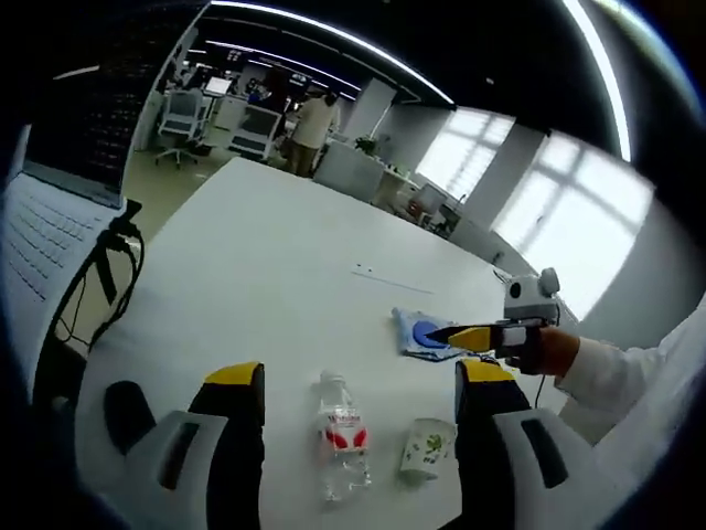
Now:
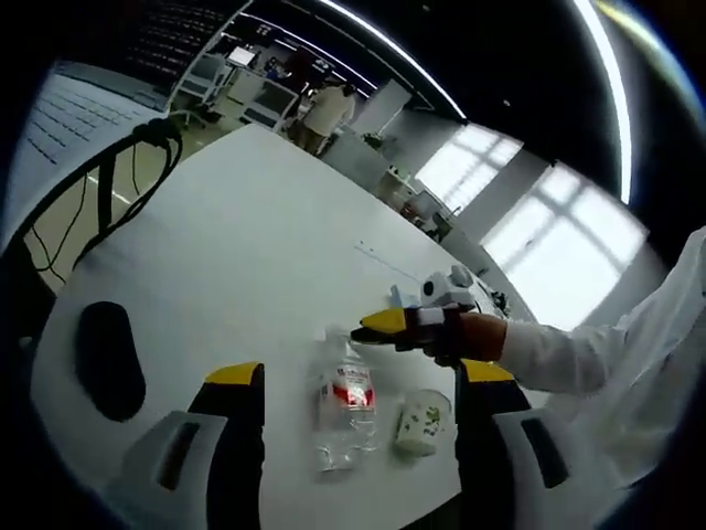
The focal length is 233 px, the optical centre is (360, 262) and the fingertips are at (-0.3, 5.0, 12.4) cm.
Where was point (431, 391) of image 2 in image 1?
[431, 420]
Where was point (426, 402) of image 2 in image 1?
[426, 431]
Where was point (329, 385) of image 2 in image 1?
[323, 431]
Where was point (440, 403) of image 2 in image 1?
[442, 429]
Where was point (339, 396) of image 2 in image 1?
[332, 442]
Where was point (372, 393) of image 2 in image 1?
[365, 434]
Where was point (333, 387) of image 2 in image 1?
[326, 433]
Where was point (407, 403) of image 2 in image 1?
[409, 431]
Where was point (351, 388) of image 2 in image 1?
[342, 433]
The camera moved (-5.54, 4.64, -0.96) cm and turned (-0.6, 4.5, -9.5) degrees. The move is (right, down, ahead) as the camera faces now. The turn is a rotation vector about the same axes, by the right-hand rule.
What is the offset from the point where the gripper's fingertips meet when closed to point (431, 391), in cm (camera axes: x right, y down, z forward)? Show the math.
In image 1: (431, 420)
Lens distortion: large, but it has little effect on this depth
With the camera's turn undone = (431, 420) rotated by (0.6, -4.5, 9.5) degrees = (385, 422)
Parallax in x = 385 - 431 = -46 px
Pixels from centre = 385 - 360 = 25 px
Depth = (focal length · move right - pixels from centre · move ahead) / parallax = (233 · (-5.54) - 25 · (-0.96)) / (-46) = (-1290.82 - (-24)) / (-46) = -1266.82 / (-46) = 27.5 cm
Right of the camera ≈ 9.9 cm
Down from the camera ≈ 17.7 cm
From the fingertips = (right, down, depth) - fingertips = (9.9, 17.7, 27.5) - (-0.3, 5.0, 12.4) = (10.2, 12.7, 15.1) cm
Between the fingers? no
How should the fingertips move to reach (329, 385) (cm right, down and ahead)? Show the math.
In image 1: (323, 431)
Lens distortion: too large to triangulate
Estimated depth ≈ 21.1 cm
Right of the camera ≈ -3.1 cm
Down from the camera ≈ 12.5 cm
From the fingertips = (right, down, depth) - fingertips = (-3.1, 12.5, 21.1) - (-0.3, 5.0, 12.4) = (-2.8, 7.5, 8.7) cm
Between the fingers? no
